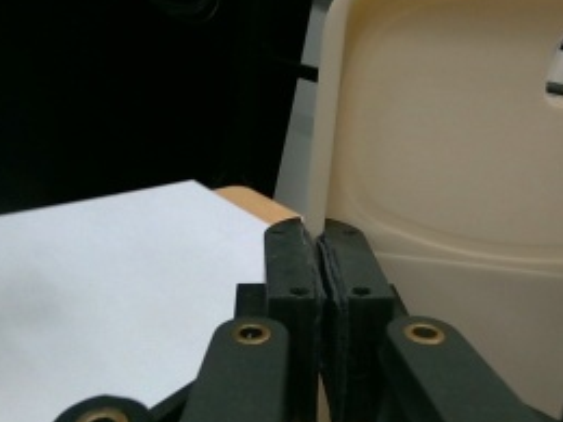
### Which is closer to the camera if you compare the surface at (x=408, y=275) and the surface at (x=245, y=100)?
Of the two, the surface at (x=408, y=275) and the surface at (x=245, y=100), the one nearest the camera is the surface at (x=408, y=275).

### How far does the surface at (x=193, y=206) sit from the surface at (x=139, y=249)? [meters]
The surface at (x=139, y=249) and the surface at (x=193, y=206) are 0.137 m apart.

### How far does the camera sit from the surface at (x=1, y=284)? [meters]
From where the picture was taken, the surface at (x=1, y=284) is about 0.402 m away.

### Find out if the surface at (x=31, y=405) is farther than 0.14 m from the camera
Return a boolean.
True

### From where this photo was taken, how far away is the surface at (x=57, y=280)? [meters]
The camera is separated from the surface at (x=57, y=280) by 0.421 m.

